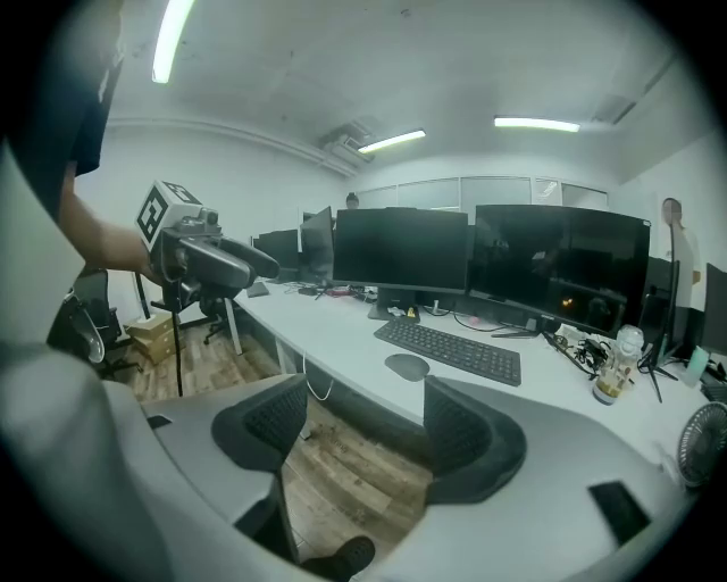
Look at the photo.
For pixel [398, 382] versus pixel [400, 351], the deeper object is pixel [400, 351].
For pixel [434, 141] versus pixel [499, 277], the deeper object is pixel [434, 141].
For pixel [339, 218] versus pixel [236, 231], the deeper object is pixel [236, 231].
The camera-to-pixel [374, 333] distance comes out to 21 in.
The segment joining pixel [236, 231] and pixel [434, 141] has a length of 144 in.
